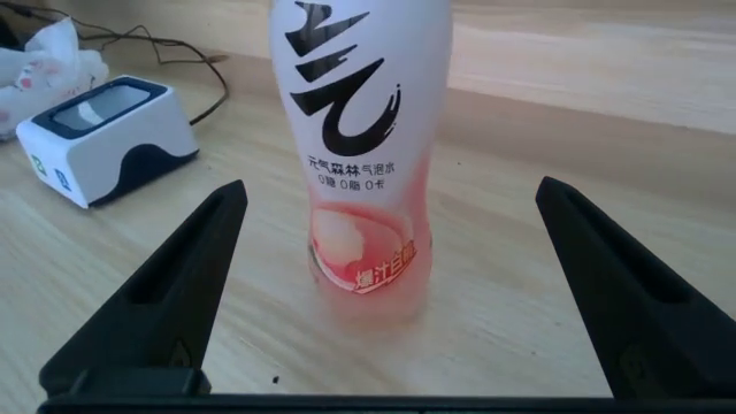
<question>With x increasing toward the image's left edge, which of the white barcode scanner or the bottle at pixel (x=361, y=51) has the smaller x?
Options: the white barcode scanner | the bottle</question>
<answer>the bottle</answer>
<question>To bring the bottle at pixel (x=361, y=51) horizontally closer to the white barcode scanner, is moving it rightward in the image the wrong way?
Options: yes | no</question>
<answer>yes</answer>
<question>Flicking between left and right images of a stereo camera here, which would appear to jump more: the bottle at pixel (x=361, y=51) or the white barcode scanner?
Options: the bottle | the white barcode scanner</question>
<answer>the bottle</answer>
<question>For an observer way out past the white barcode scanner and the bottle at pixel (x=361, y=51), facing the camera, which would be the foreground object, the bottle at pixel (x=361, y=51) or the white barcode scanner?
Options: the white barcode scanner | the bottle</question>
<answer>the white barcode scanner</answer>
